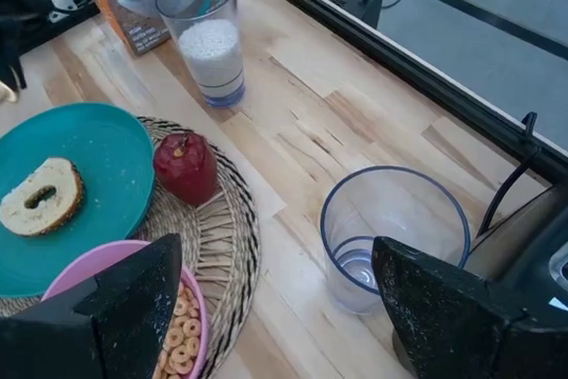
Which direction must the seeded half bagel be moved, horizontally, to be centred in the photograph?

right

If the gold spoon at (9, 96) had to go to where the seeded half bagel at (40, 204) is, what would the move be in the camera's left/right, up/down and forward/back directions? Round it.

right 3in, down 6in, back 2in

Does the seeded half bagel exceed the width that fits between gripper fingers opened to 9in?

no

